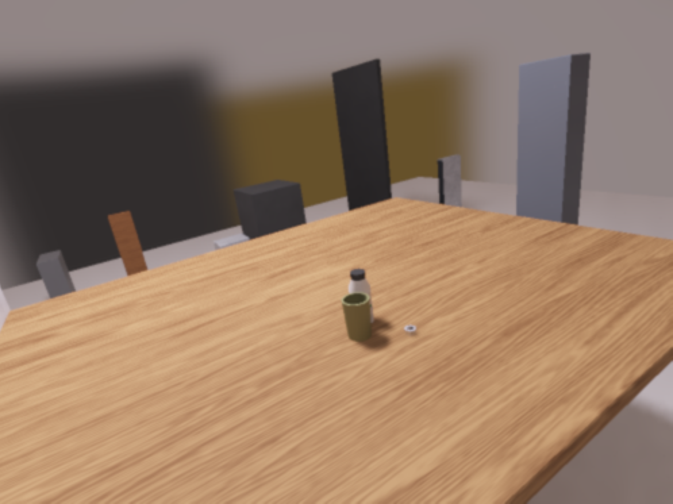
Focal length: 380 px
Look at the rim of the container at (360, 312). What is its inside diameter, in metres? Approximately 0.04 m
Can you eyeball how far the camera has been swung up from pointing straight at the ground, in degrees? Approximately 70 degrees
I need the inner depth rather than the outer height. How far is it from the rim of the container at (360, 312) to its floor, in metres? Approximately 0.07 m
